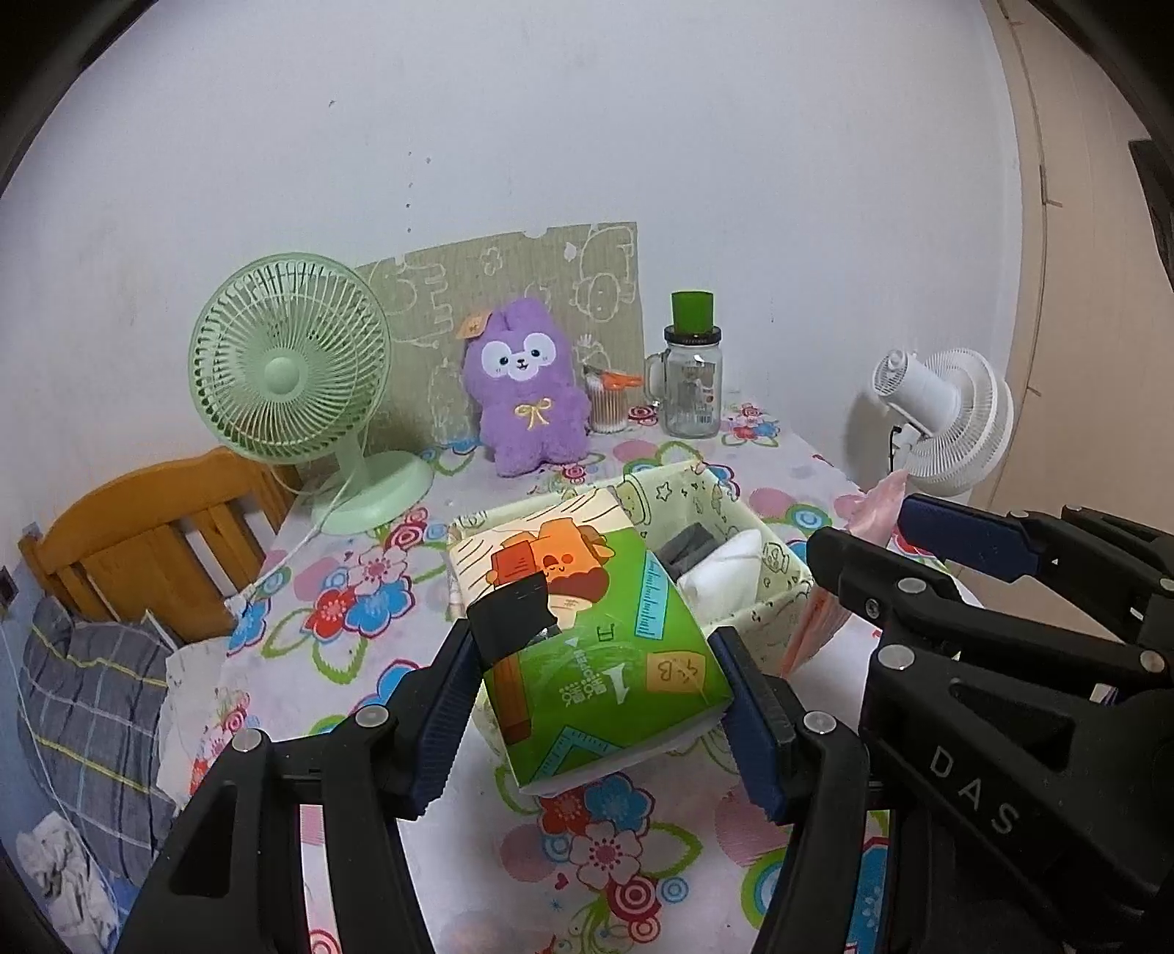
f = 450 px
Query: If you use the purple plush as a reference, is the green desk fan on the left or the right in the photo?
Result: left
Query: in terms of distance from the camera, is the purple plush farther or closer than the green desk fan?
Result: farther
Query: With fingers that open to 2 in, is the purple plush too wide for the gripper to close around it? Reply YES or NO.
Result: YES
